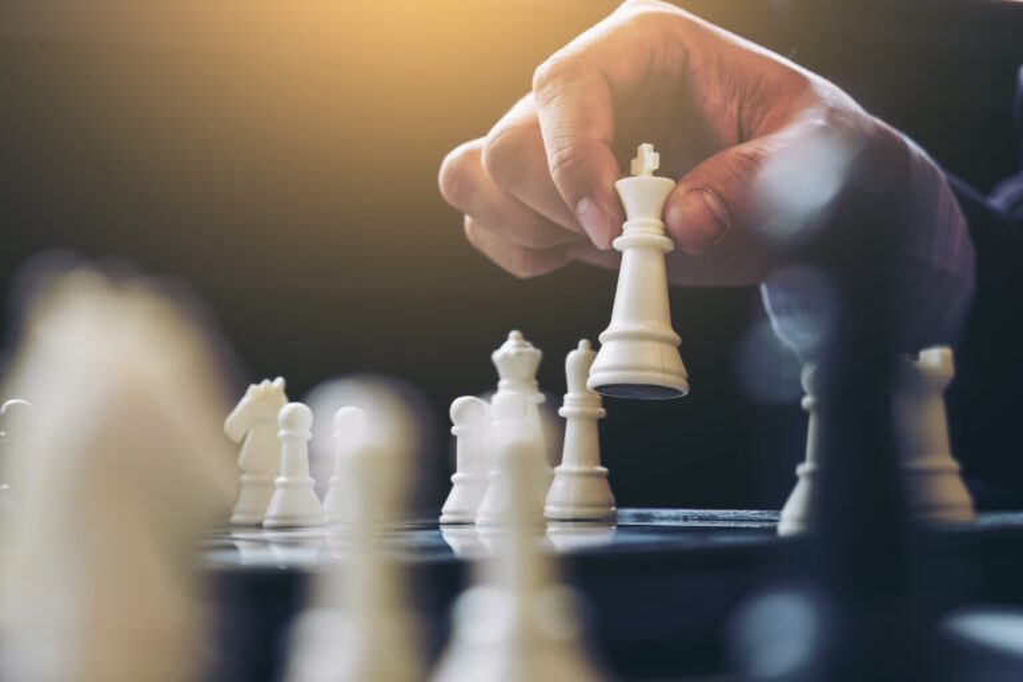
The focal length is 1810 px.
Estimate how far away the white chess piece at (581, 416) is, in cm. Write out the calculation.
Opposite edges: (580, 340), (580, 521)
True size: about 5.8 cm
Size in pixels = 521 - 340 = 181 px
Depth = focal length * true size / size in pixels = 1810 * 5.8 / 181 = 58.0 cm
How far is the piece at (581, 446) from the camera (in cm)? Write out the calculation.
Opposite edges: (581, 340), (580, 522)
True size: about 5.9 cm
Size in pixels = sqrt((581 - 580)^2 + (522 - 340)^2) = 182 px
Depth = focal length * true size / size in pixels = 1810 * 5.9 / 182 = 58.7 cm
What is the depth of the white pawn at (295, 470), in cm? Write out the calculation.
Opposite edges: (293, 402), (293, 528)
True size: about 4.1 cm
Size in pixels = 528 - 402 = 126 px
Depth = focal length * true size / size in pixels = 1810 * 4.1 / 126 = 58.9 cm
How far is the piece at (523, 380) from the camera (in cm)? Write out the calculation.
Opposite edges: (524, 336), (540, 497)
True size: about 6.0 cm
Size in pixels = sqrt((540 - 524)^2 + (497 - 336)^2) = 162 px
Depth = focal length * true size / size in pixels = 1810 * 6.0 / 162 = 67.0 cm
